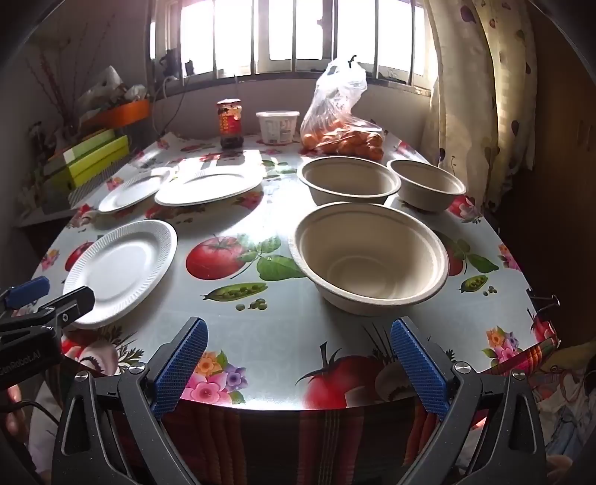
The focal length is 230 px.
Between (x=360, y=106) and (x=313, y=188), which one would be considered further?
(x=360, y=106)

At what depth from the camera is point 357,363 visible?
5.58 inches

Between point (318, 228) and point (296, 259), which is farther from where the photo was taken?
point (318, 228)

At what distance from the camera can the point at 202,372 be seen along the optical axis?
13.4 cm

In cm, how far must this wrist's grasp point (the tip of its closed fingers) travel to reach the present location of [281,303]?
5.7

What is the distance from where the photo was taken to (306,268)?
149 mm

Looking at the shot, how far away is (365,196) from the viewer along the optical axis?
0.725 ft

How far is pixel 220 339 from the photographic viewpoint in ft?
0.515

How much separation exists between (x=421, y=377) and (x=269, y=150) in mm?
548

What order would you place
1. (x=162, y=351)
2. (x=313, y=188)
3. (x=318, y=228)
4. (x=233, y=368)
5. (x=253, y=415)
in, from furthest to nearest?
1. (x=313, y=188)
2. (x=318, y=228)
3. (x=233, y=368)
4. (x=253, y=415)
5. (x=162, y=351)

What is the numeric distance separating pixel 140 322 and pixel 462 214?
447 mm

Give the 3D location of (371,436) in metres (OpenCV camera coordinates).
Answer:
(0.047, 0.116, 0.107)

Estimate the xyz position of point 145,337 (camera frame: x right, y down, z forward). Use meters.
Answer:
(-0.126, 0.069, 0.150)

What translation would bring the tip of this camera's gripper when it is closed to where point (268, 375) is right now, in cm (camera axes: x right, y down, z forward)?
(-2.0, 4.4, 0.7)

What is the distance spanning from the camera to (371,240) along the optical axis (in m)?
0.220

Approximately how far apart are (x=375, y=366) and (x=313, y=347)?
47 millimetres

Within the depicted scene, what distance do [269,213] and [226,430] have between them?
0.799 feet

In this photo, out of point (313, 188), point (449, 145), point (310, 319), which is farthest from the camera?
point (449, 145)

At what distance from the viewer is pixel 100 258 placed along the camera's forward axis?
0.724 feet

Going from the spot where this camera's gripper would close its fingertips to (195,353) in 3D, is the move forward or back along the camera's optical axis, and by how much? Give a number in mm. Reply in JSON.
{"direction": "back", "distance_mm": 37}

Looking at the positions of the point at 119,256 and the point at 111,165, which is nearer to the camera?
the point at 119,256

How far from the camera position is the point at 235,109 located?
1.610 ft

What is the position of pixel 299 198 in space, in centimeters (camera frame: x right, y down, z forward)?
(0.3, -7.9, 32.1)

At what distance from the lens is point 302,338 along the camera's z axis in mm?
160

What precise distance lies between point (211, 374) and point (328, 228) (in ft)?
0.521

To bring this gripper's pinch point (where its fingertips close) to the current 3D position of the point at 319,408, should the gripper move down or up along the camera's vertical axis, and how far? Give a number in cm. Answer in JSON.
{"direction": "down", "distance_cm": 5.6}

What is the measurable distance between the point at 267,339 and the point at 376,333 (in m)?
0.082
